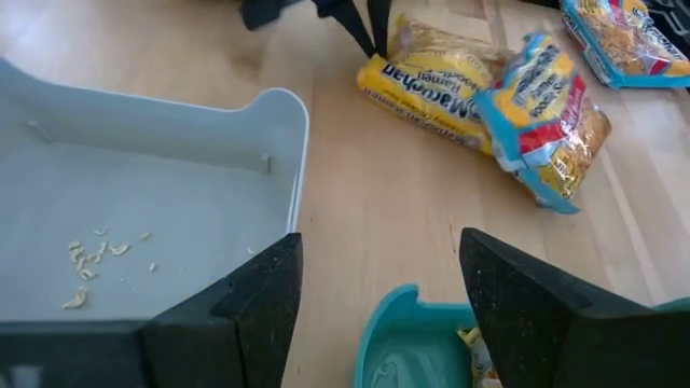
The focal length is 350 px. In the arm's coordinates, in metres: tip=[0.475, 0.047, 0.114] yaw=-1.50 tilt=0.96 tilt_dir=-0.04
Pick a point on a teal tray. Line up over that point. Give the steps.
Teal tray: pixel (415, 340)
Spot straight below the gripper: (332, 335)
Error right in the picture ≈ 0.049 m
Error up in the picture ≈ -0.001 m
Picture right, in the arm's axes = (cos(yaw), sin(yaw)) = (cos(-1.50), sin(-1.50)) = (0.071, -0.997)
Picture up, in the arm's axes = (-sin(yaw), cos(yaw)) = (0.997, 0.071)
Move = error right × picture right + error up × picture up = 0.049 × (0.071, -0.997) + (-0.001) × (0.997, 0.071) = (0.002, -0.049) m
New position = tip + move = (0.475, 0.047) + (0.002, -0.049) = (0.477, -0.002) m
Length of the move = √(0.002² + (-0.049)²) = 0.049 m
Lined up to begin with (within 0.02 m)? 0.049 ≥ 0.02, so no
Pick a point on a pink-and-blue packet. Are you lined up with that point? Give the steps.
Pink-and-blue packet: pixel (544, 120)
Spot straight below the gripper: (332, 335)
Error right in the picture ≈ 0.140 m
Error up in the picture ≈ 0.136 m
Picture right, in the arm's axes = (cos(yaw), sin(yaw)) = (cos(-1.50), sin(-1.50)) = (0.071, -0.997)
Picture up, in the arm's axes = (-sin(yaw), cos(yaw)) = (0.997, 0.071)
Move = error right × picture right + error up × picture up = 0.140 × (0.071, -0.997) + 0.136 × (0.997, 0.071) = (0.146, -0.130) m
New position = tip + move = (0.475, 0.047) + (0.146, -0.130) = (0.621, -0.083) m
Length of the move = √(0.146² + (-0.130)²) = 0.195 m
Lined up (within 0.02 m)? 0.195 ≥ 0.02, so no
